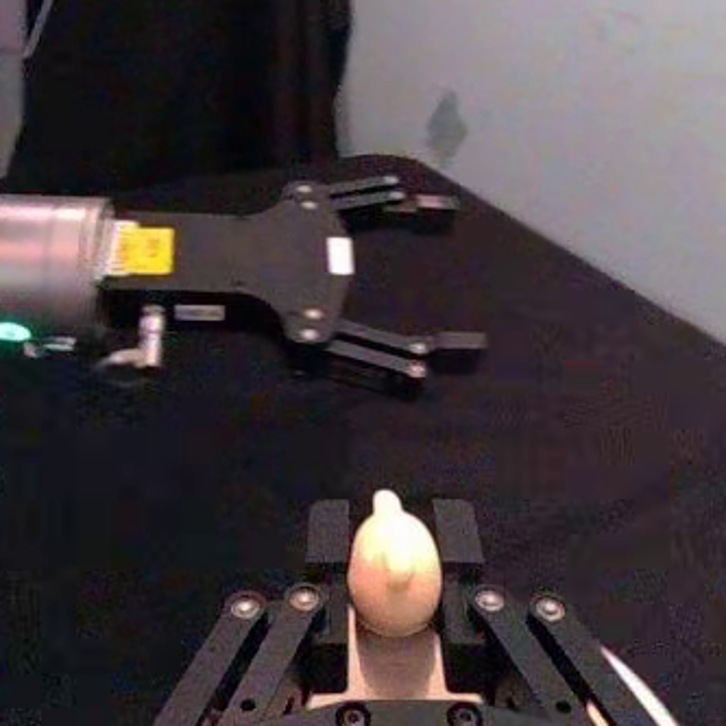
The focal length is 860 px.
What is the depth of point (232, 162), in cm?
99.1
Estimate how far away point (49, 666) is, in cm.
32.2
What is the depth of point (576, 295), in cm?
59.6
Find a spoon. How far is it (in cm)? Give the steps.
Location: (393, 561)
Edge pixels: (349, 564), (441, 564)
Span in the image = 441 - 349 = 92 px
True span ≈ 1.5 cm
Distance = focal length · true span / span in the image = 860 · 1.5 / 92 = 14.0 cm
